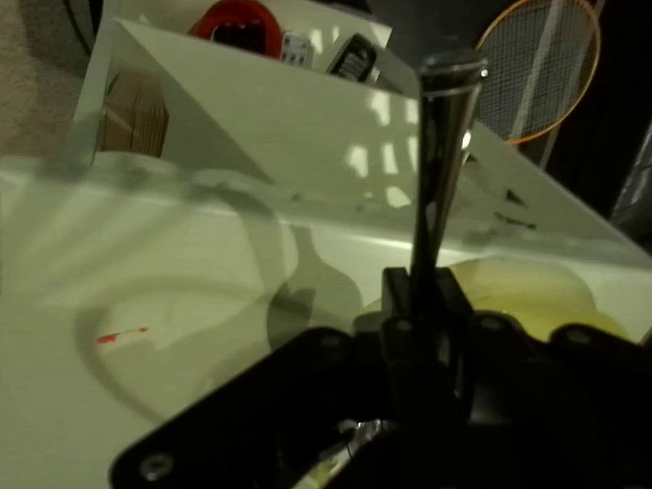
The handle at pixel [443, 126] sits 12.7 cm from the camera.
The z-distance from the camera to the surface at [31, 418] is 22.4 cm.
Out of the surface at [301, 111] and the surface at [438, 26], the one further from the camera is the surface at [438, 26].
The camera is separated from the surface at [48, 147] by 126.4 cm.
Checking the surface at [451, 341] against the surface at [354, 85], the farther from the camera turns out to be the surface at [354, 85].
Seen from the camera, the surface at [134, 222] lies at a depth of 18.3 cm.
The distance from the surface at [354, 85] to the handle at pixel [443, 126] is 43.3 cm.
